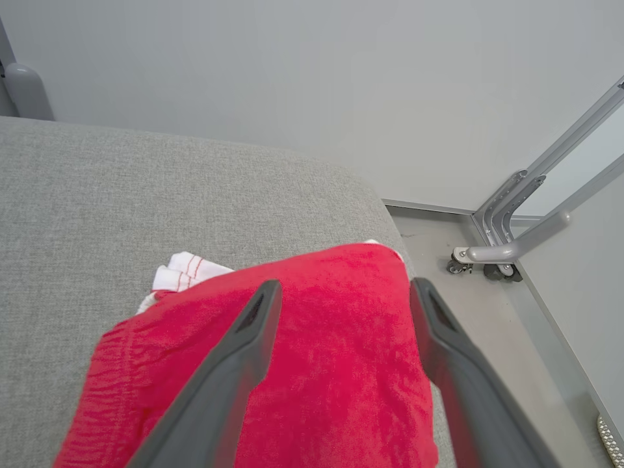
Relative to the camera, the floor at pixel (490,312) sits at a depth of 750 mm.
Relative to the camera, the point at (566,212) sits at a depth of 632 mm.
Relative to the camera, the point at (604,190) sits at a depth of 574 mm.
Relative to the camera, the point at (186,106) sits at a depth of 542 mm.
Relative to the camera, the point at (148,178) sits at a depth of 250 mm.
Relative to the camera, the point at (482,29) sits at a depth of 472 mm.
In this image, the depth of the point at (558,88) is roughly 569 mm.
From where the picture was taken, the point at (231,160) is about 294 mm away.
